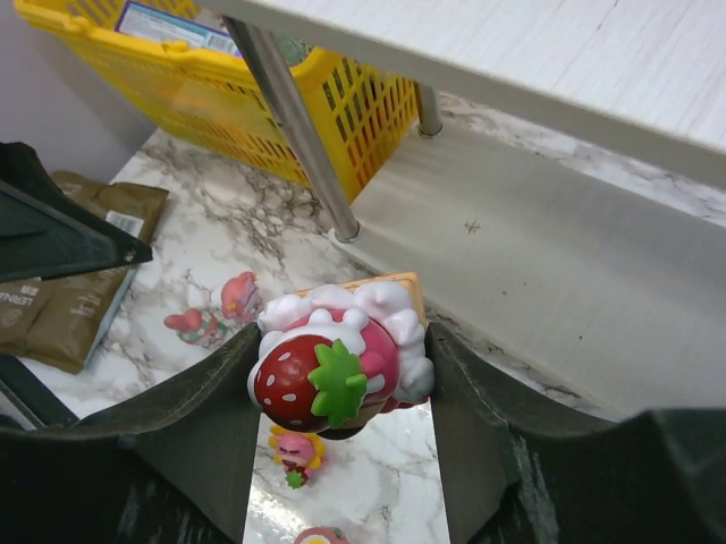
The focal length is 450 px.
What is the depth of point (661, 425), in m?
0.036
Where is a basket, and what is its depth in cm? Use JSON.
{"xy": [200, 93], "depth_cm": 48.1}
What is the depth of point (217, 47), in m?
0.511
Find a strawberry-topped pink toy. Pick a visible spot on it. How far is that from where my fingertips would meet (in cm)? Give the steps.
Where the fingertips would meet: pixel (347, 333), depth ≈ 14.9 cm
Strawberry-topped pink toy: pixel (344, 362), depth ≈ 10.2 cm
Ahead = object depth - fingertip depth = 10.2 - 14.9 = -4.7 cm
Right of the fingertips ≈ 0.1 cm
Down from the fingertips ≈ 0.0 cm
Distance = sqrt(ahead^2 + right^2 + down^2) = sqrt((-4.7)^2 + 0.1^2 + 0.0^2) = 4.7 cm
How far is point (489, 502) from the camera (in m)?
0.073
